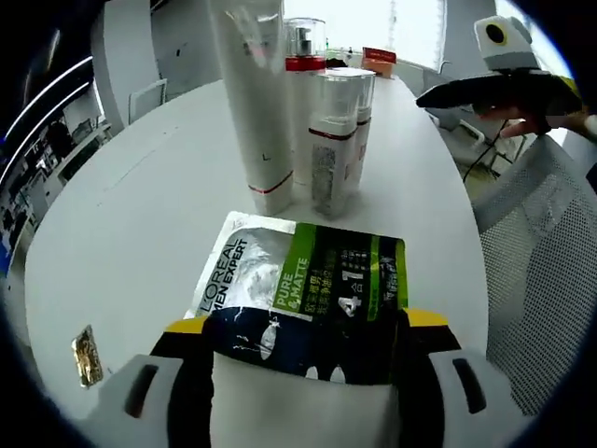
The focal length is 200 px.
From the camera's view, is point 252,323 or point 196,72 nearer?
point 252,323

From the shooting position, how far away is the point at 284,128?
0.131m

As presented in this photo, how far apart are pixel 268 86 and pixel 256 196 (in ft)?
0.304

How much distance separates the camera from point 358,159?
6.20 inches

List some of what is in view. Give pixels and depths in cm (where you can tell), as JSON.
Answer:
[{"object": "flat sachet", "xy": [307, 285], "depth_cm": 13.2}, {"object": "tall tube", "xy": [254, 93], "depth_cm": 9.7}, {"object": "white table", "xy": [131, 233]}]

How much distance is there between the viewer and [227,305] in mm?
123

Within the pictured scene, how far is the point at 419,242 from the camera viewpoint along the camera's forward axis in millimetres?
161

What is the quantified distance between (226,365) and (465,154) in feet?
5.509

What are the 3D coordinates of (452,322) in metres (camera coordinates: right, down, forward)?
(0.122, 0.080, 0.110)

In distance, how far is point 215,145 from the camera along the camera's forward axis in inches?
11.15

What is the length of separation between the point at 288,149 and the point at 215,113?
39.4 cm

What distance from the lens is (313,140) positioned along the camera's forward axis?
124 mm

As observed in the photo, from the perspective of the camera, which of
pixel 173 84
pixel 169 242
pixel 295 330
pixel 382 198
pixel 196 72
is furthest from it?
pixel 173 84

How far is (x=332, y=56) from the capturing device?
1.159m

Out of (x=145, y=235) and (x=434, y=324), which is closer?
(x=434, y=324)

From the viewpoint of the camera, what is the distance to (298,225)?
16.2 cm

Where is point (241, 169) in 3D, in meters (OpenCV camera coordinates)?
(-0.078, -0.068, 0.233)

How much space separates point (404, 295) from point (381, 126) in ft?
1.045
